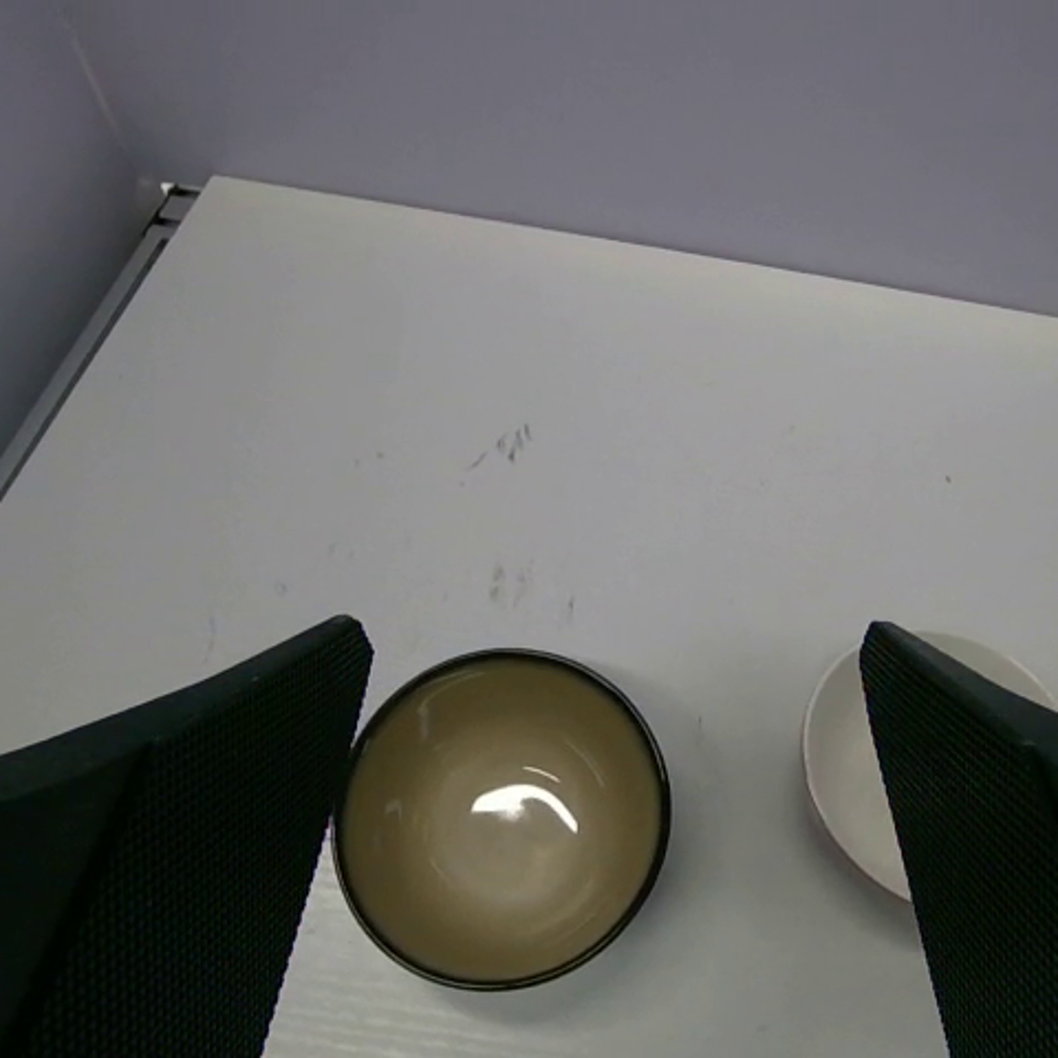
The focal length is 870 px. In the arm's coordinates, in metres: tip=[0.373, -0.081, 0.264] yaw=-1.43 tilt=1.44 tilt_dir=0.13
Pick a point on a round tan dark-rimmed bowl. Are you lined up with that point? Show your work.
Round tan dark-rimmed bowl: at (503, 814)
Spot straight below the gripper: (579, 880)
Error right in the image ≈ -0.034 m
Error up in the image ≈ 0.027 m
Image right, in the arm's axes = (cos(yaw), sin(yaw)) = (cos(-1.43), sin(-1.43)) = (0.140, -0.990)
Image up, in the arm's axes = (-sin(yaw), cos(yaw)) = (0.990, 0.140)
Move = error right · image right + error up · image up = -0.034 · (0.140, -0.990) + 0.027 · (0.990, 0.140) = (0.022, 0.037) m
New position = tip + move = (0.373, -0.081) + (0.022, 0.037) = (0.395, -0.044) m
Length of the move = √(0.022² + 0.037²) = 0.043 m
Lined up (within 0.02 m)? 0.043 ≥ 0.02, so no
